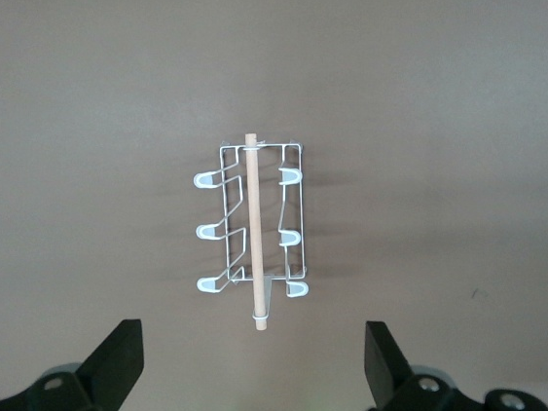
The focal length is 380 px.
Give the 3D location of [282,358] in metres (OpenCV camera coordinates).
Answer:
(0.016, 0.278, 0.684)

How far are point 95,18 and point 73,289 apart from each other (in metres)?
0.465

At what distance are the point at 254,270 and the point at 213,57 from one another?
352mm

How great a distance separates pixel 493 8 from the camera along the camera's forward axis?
57.6 centimetres

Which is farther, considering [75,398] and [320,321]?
[320,321]

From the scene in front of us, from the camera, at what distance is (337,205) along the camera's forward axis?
0.635 m

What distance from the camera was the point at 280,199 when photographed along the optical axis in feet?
2.084

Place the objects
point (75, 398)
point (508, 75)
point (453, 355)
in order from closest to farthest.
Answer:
point (75, 398) < point (508, 75) < point (453, 355)

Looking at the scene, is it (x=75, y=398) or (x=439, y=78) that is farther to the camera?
(x=439, y=78)

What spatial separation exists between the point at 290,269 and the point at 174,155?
10.86 inches

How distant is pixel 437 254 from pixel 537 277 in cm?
17.9

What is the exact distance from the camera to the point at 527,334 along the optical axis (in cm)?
65.9

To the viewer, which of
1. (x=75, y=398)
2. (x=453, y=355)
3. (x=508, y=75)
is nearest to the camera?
(x=75, y=398)

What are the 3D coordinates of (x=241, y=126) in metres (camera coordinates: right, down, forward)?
(-0.053, -0.131, 0.620)

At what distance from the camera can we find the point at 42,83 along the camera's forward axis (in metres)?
0.621

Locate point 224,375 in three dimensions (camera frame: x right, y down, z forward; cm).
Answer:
(-9.1, 31.2, 69.4)

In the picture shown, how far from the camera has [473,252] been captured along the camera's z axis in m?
0.639

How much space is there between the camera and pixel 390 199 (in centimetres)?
63.0

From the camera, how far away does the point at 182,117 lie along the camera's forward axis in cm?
62.2

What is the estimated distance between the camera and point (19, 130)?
635 mm

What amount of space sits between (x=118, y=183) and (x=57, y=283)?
0.218 metres

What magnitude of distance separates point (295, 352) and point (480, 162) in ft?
1.496

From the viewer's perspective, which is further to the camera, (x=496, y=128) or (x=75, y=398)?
(x=496, y=128)
